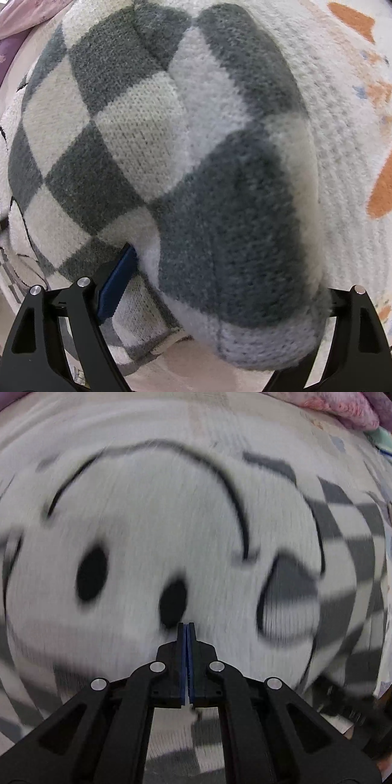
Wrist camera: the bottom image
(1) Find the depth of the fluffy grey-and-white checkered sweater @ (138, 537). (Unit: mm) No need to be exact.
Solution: 109 mm
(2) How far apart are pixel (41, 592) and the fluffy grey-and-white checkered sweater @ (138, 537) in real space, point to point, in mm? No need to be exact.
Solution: 80 mm
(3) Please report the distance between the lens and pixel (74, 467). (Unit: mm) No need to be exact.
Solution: 104 mm
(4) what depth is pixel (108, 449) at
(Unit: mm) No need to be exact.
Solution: 111 mm
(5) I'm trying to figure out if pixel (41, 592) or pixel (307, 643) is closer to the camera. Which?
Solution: pixel (41, 592)
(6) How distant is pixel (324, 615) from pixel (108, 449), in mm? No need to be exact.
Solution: 238 mm
